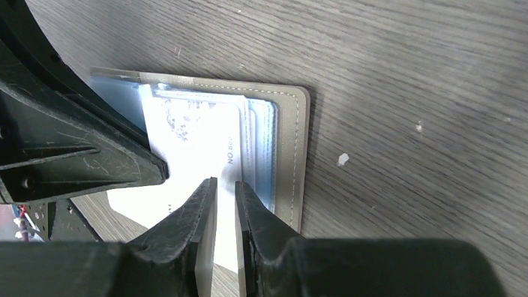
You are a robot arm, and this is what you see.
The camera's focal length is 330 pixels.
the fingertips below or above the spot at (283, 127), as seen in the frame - below
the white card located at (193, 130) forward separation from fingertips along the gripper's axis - 25mm
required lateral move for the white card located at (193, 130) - left
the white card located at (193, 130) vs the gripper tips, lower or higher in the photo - higher
